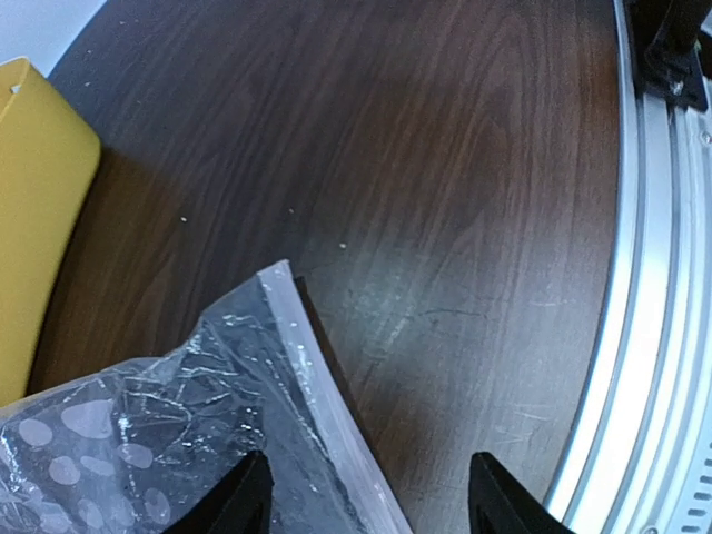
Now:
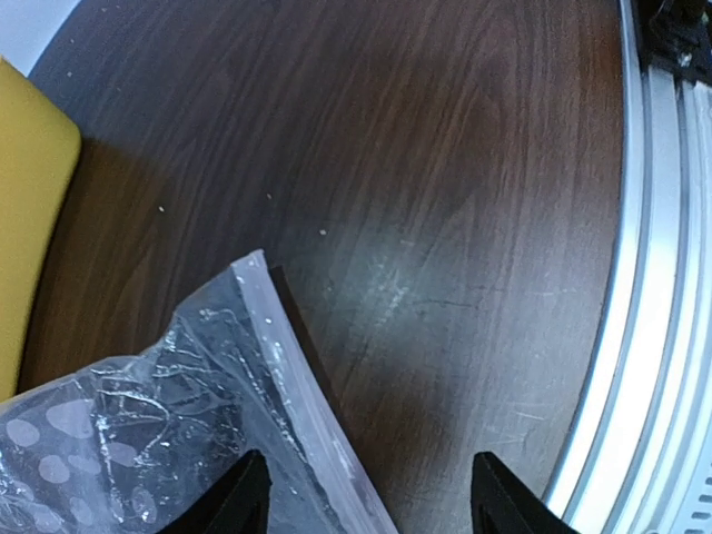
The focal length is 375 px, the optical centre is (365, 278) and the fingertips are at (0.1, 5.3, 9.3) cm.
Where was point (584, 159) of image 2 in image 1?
[583, 181]
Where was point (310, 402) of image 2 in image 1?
[333, 402]
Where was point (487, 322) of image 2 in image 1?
[495, 329]
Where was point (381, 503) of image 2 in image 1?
[394, 500]
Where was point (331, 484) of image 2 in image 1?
[351, 480]
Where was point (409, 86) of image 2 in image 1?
[423, 111]
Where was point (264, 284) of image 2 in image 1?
[289, 292]
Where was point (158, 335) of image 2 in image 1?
[181, 338]
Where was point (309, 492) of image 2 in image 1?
[330, 488]
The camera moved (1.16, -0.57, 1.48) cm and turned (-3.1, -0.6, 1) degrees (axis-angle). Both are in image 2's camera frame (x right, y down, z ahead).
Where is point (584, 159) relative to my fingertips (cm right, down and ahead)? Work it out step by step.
In image 1: (583, 181)
Lens distortion: too large to triangulate
Depth by eye ≈ 18.2 cm
Right of the camera ≈ 12.6 cm
Down from the camera ≈ -6.8 cm
Offset = (right, down, depth) - fingertips = (12.6, -6.8, 18.2) - (0.1, 5.3, 9.3) = (12.5, -12.1, 8.9) cm
Between the fingers? no
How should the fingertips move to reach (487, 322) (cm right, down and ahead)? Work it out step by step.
In image 1: (495, 329)
Lens distortion: too large to triangulate
Depth by eye ≈ 17.6 cm
Right of the camera ≈ 6.0 cm
Down from the camera ≈ 2.1 cm
Offset = (right, down, depth) - fingertips = (6.0, 2.1, 17.6) - (0.1, 5.3, 9.3) = (5.9, -3.2, 8.3) cm
Between the fingers? no
